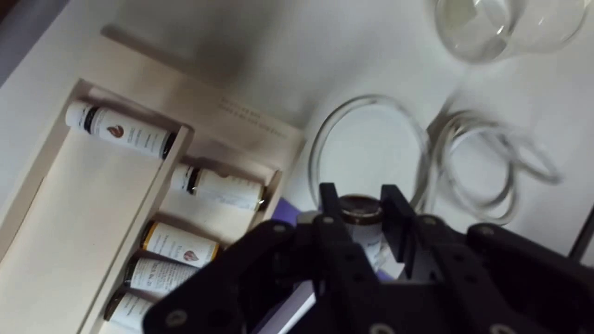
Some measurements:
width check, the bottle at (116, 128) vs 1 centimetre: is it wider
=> yes
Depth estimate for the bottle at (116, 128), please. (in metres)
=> Roughly 0.263 metres from the viewpoint.
